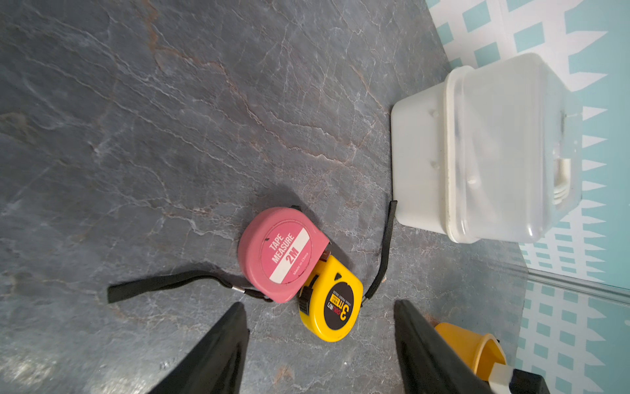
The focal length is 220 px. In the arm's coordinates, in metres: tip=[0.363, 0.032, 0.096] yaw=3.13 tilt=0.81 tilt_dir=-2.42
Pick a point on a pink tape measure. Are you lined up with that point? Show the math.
Pink tape measure: pixel (282, 254)
Going straight down, the gripper lands at: (258, 275)
Error right in the picture: about 0.018 m
Error up in the picture: about 0.011 m
Picture right, in the arm's axes = (cos(yaw), sin(yaw)) = (cos(3.13), sin(3.13)) = (-1.000, 0.012)
Picture up, in the arm's axes = (-sin(yaw), cos(yaw)) = (-0.012, -1.000)
Move = error right * picture right + error up * picture up = 0.018 * (-1.000, 0.012) + 0.011 * (-0.012, -1.000) = (-0.018, -0.011) m
New position = tip + move = (0.363, 0.032) + (-0.018, -0.011) = (0.345, 0.021) m
Distance to move = sqrt((-0.018)^2 + (-0.011)^2) = 0.021 m
Lined up (within 0.02 m)? 0.021 >= 0.02, so no
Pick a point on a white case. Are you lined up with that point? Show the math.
White case: pixel (478, 147)
Going straight down, the gripper lands at: (258, 275)
Error right in the picture: about 0.165 m
Error up in the picture: about 0.089 m
Picture right, in the arm's axes = (cos(yaw), sin(yaw)) = (cos(3.13), sin(3.13)) = (-1.000, 0.012)
Picture up, in the arm's axes = (-sin(yaw), cos(yaw)) = (-0.012, -1.000)
Move = error right * picture right + error up * picture up = 0.165 * (-1.000, 0.012) + 0.089 * (-0.012, -1.000) = (-0.166, -0.087) m
New position = tip + move = (0.363, 0.032) + (-0.166, -0.087) = (0.197, -0.055) m
Distance to move = sqrt((-0.166)^2 + (-0.087)^2) = 0.187 m
Lined up (within 0.02 m)? 0.187 >= 0.02, so no
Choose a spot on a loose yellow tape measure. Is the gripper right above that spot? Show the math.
Loose yellow tape measure: pixel (331, 303)
Going straight down, the gripper lands at: (258, 275)
Error right in the picture: about 0.059 m
Error up in the picture: about -0.030 m
Picture right, in the arm's axes = (cos(yaw), sin(yaw)) = (cos(3.13), sin(3.13)) = (-1.000, 0.012)
Picture up, in the arm's axes = (-sin(yaw), cos(yaw)) = (-0.012, -1.000)
Move = error right * picture right + error up * picture up = 0.059 * (-1.000, 0.012) + (-0.030) * (-0.012, -1.000) = (-0.059, 0.031) m
New position = tip + move = (0.363, 0.032) + (-0.059, 0.031) = (0.304, 0.063) m
Distance to move = sqrt((-0.059)^2 + 0.031^2) = 0.067 m
Lined up (within 0.02 m)? 0.067 >= 0.02, so no
